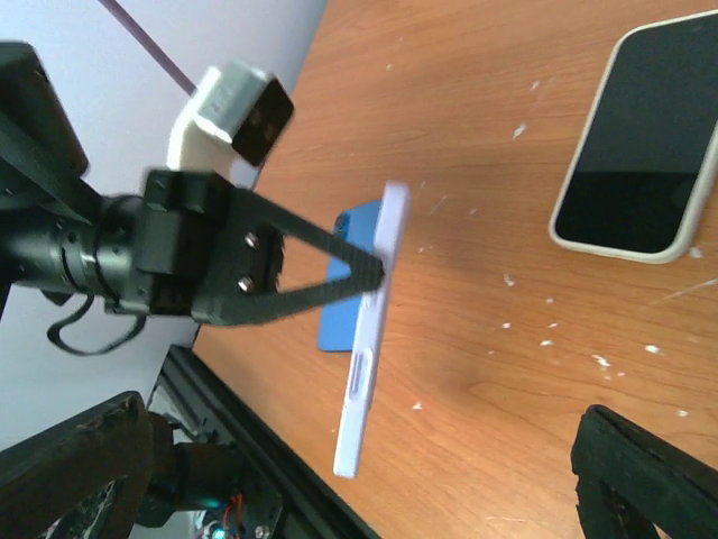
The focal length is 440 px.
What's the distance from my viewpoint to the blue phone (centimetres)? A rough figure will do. 44
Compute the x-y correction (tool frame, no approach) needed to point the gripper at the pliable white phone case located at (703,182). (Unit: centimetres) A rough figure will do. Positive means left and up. -18, 1
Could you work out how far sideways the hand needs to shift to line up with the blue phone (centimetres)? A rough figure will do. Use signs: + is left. 1
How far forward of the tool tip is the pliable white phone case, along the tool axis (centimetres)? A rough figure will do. 15
